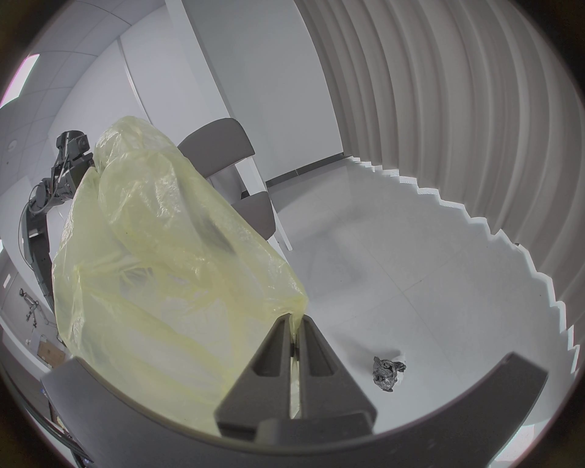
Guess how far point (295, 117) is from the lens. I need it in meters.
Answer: 1.560 meters
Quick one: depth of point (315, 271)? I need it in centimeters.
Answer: 81.3 centimeters
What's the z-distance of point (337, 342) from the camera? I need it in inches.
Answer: 20.5 inches
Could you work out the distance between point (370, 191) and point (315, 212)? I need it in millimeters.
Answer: 499 millimeters
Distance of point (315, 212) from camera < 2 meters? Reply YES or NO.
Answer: YES
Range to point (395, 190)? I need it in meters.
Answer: 1.087 meters
